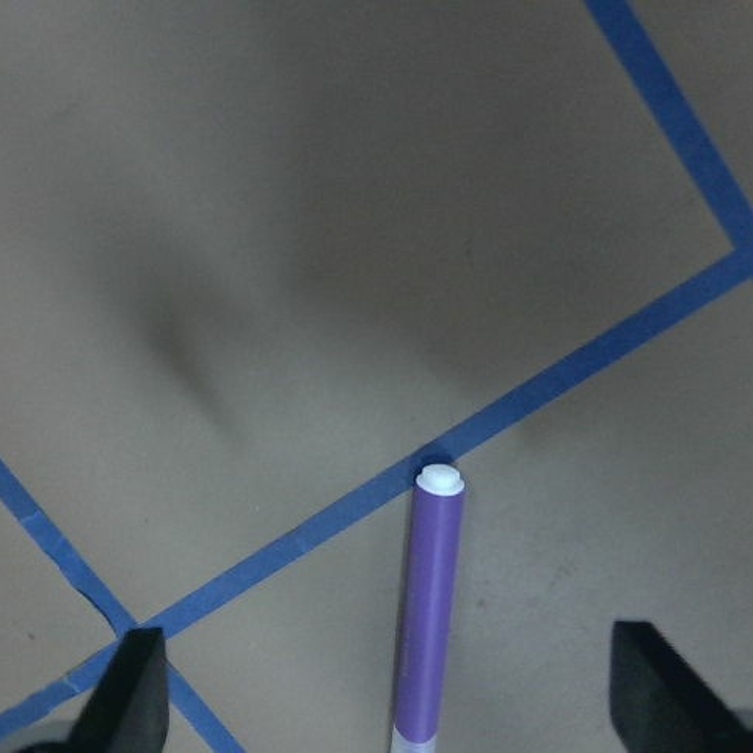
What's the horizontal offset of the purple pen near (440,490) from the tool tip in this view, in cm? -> 2.2 centimeters to the right
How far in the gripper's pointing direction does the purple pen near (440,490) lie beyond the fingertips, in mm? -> 69 millimeters
